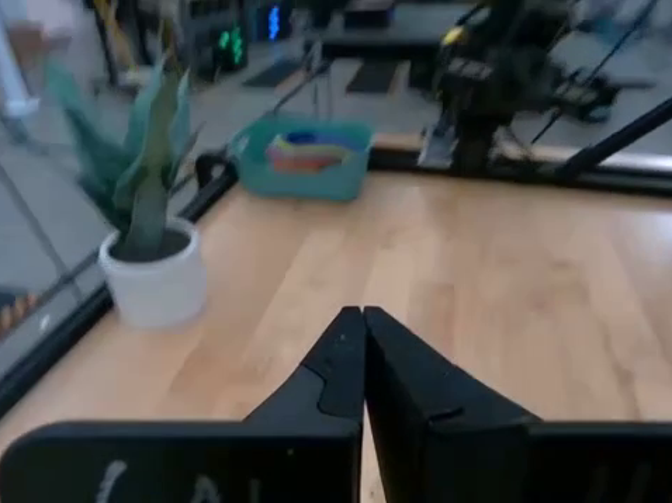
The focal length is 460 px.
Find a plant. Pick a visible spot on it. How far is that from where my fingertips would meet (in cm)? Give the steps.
Where the fingertips would meet: pixel (364, 333), depth: about 11.0 cm
Plant: pixel (130, 170), depth: about 36.2 cm
Forward = object depth - fingertip depth = 36.2 - 11.0 = 25.2 cm
Right of the fingertips: about -16.4 cm
Down from the fingertips: about -8.6 cm
Total distance = sqrt(forward^2 + right^2 + down^2) = sqrt(25.2^2 + (-16.4)^2 + (-8.6)^2) = 31.3 cm
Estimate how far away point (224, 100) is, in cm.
359.6
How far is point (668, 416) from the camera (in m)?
0.356
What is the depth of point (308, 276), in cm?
52.1
